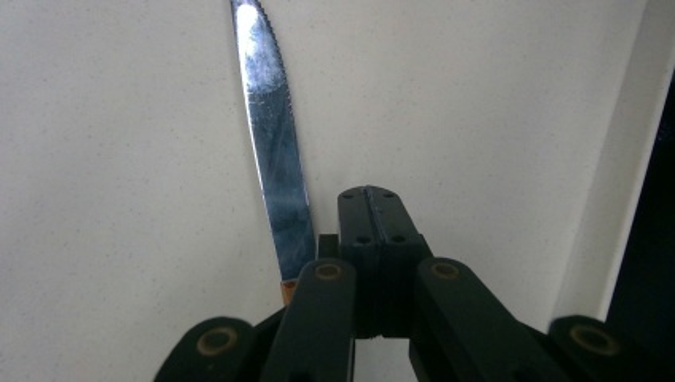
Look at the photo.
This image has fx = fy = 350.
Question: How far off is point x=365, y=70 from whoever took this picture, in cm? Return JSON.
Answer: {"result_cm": 13.0}

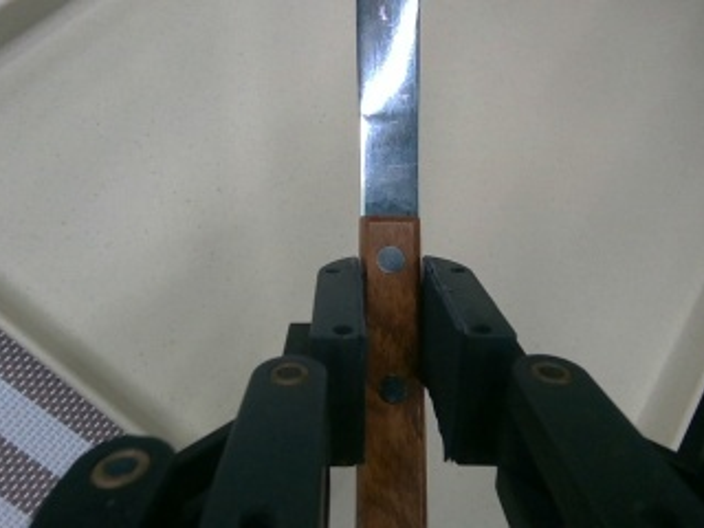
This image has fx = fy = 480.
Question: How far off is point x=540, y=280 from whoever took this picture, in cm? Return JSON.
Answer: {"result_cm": 18.9}

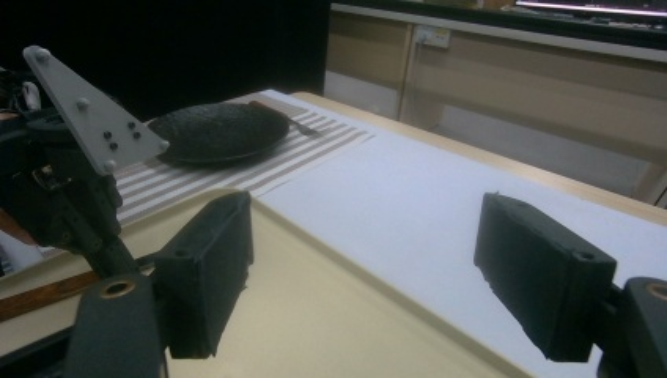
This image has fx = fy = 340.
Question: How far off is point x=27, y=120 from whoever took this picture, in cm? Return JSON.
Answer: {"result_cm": 20.2}

